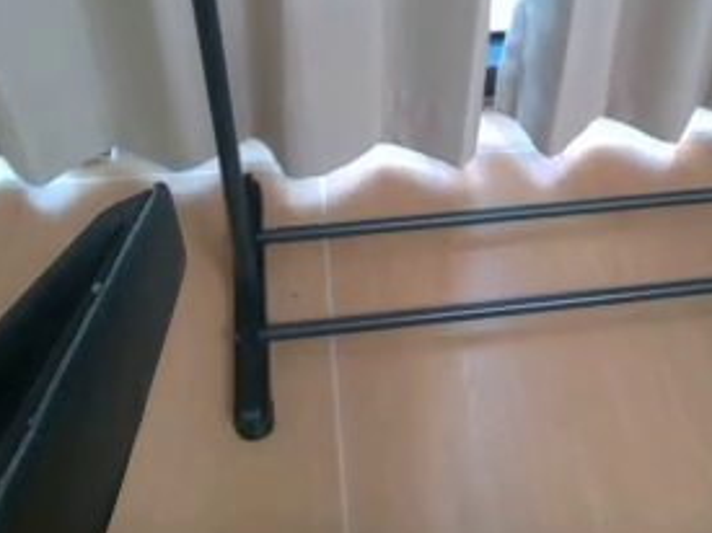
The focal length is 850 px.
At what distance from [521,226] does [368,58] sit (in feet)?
1.015

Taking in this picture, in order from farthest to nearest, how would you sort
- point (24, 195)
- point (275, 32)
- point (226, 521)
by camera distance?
point (24, 195)
point (275, 32)
point (226, 521)

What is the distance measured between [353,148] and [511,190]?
9.26 inches

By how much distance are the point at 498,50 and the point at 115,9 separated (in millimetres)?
531

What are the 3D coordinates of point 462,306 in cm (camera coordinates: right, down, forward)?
(13.3, 4.8, 105.8)

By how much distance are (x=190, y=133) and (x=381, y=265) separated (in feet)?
1.085

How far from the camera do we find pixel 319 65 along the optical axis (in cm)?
110.4

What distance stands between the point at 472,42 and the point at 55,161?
611 millimetres

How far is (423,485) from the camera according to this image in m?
0.902

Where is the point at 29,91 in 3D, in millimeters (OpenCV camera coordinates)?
(-426, -232, 1162)

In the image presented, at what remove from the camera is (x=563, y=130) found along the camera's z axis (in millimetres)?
1200

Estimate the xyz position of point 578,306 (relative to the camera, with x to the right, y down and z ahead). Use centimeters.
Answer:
(28.0, 4.9, 105.6)

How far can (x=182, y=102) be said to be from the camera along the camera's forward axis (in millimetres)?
1173

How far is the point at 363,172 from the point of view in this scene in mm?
1268

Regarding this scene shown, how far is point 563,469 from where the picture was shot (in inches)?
35.53

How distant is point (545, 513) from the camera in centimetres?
87.0

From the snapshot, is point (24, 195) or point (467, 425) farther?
point (24, 195)

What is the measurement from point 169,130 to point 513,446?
0.640 m

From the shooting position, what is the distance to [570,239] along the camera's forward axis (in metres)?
1.151

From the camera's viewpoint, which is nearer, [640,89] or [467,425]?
[467,425]

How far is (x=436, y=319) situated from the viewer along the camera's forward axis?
3.443 ft

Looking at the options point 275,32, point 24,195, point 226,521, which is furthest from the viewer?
point 24,195

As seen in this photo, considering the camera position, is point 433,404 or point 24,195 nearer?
point 433,404
